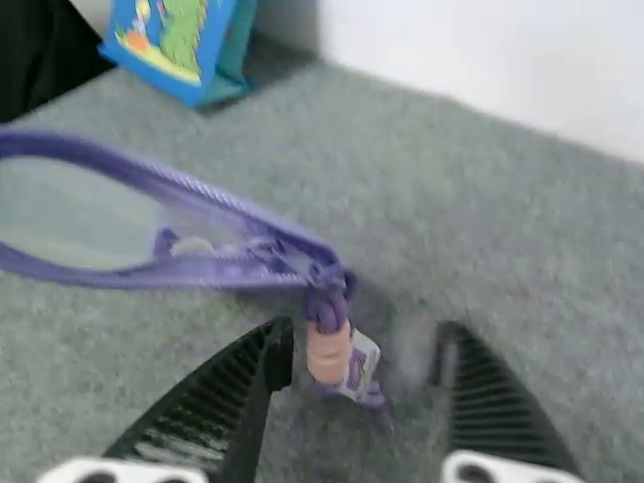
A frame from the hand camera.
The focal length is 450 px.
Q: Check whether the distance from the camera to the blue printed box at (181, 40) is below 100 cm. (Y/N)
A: Y.
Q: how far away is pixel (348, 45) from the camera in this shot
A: 50.9 cm.
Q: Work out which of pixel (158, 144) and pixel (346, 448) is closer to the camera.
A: Pixel (346, 448).
